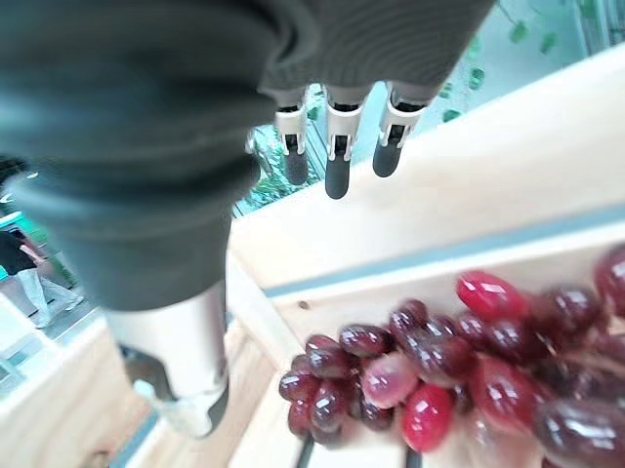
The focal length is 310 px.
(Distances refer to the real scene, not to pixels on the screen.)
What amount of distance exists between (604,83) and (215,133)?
0.147 metres

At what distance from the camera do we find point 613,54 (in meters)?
0.108

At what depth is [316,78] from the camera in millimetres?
76

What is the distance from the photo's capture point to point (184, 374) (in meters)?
0.071

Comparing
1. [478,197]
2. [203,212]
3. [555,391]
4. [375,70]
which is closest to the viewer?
[203,212]

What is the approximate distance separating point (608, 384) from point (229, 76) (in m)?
0.144

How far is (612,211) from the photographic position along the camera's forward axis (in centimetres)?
12.6

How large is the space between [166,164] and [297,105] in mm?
110

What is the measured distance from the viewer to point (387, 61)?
0.073 metres

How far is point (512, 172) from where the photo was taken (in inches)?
5.42

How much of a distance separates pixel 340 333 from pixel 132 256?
16.1cm

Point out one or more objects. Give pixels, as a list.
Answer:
- red grapes [431,365]

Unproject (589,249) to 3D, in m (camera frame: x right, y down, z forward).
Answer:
(0.117, 0.000, 0.123)

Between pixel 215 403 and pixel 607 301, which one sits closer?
pixel 215 403

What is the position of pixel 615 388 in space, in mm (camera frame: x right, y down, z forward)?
(103, 45, 98)

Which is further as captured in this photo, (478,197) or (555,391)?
(478,197)

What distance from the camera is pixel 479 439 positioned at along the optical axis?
0.405ft

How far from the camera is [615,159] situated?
0.120m
